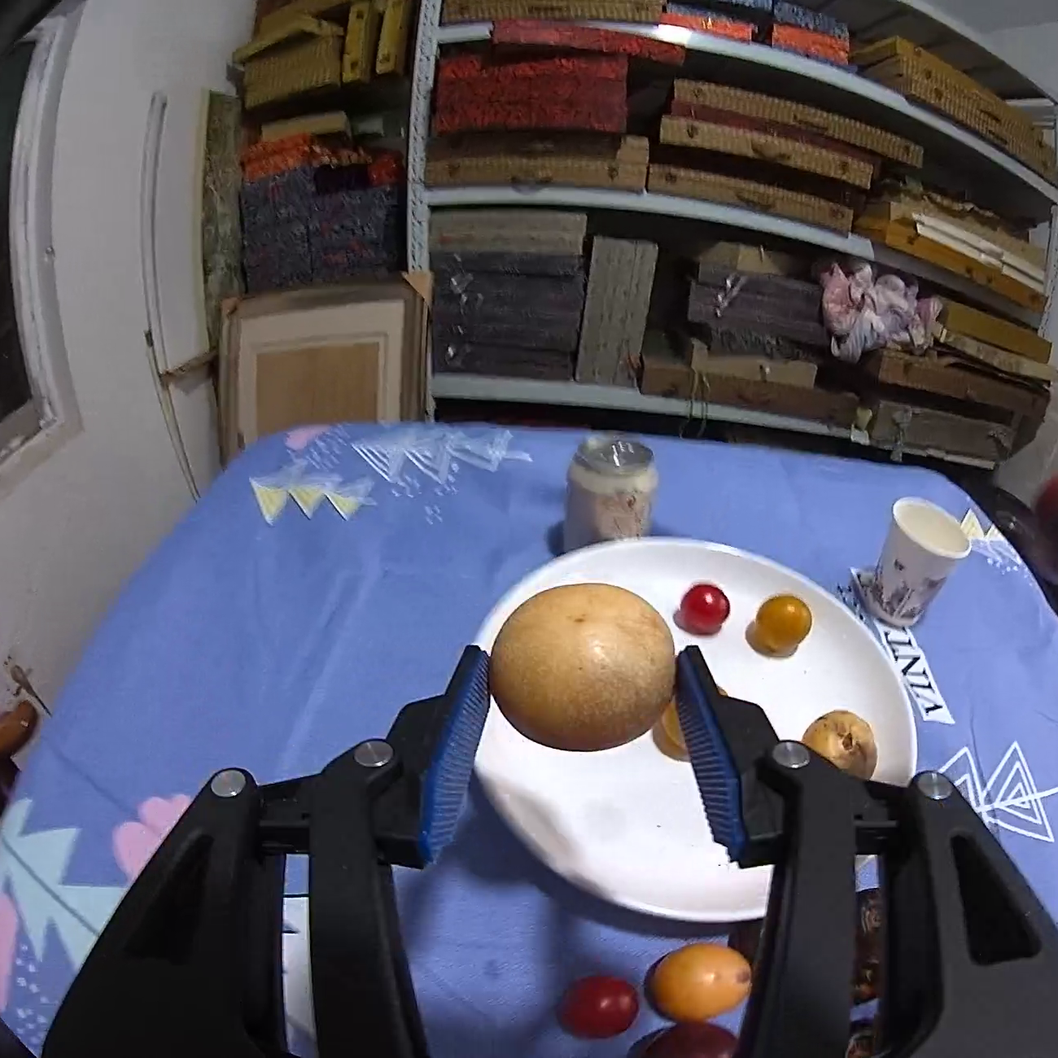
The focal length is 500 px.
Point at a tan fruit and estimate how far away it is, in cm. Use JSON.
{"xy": [580, 674], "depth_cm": 10.6}
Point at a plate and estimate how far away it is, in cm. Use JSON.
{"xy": [617, 820], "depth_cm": 21.5}
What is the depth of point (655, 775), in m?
0.238
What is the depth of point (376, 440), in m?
0.510
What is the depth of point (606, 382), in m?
1.301
